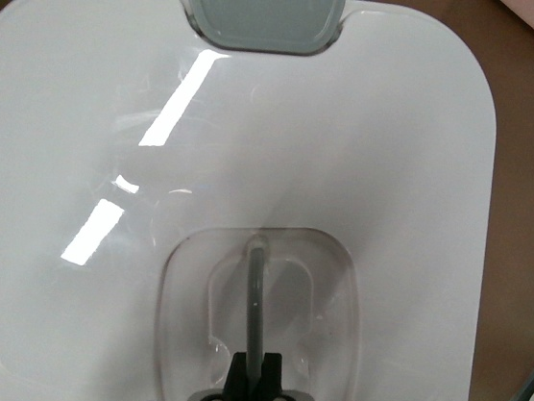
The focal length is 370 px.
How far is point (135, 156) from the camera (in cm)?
17.5
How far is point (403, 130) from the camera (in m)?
0.183
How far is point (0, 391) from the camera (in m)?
0.176
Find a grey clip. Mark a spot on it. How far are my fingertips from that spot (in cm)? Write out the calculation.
Where the fingertips would meet: at (256, 375), depth ≈ 16.4 cm
Grey clip: at (262, 24), depth ≈ 16.8 cm
Ahead = object depth − fingertip depth = 16.8 − 16.4 = 0.4 cm
Right of the fingertips ≈ 0.3 cm
Down from the fingertips ≈ -15.8 cm
Distance = √(ahead² + right² + down²) = √(0.4² + 0.3² + (-15.8)²) = 15.8 cm
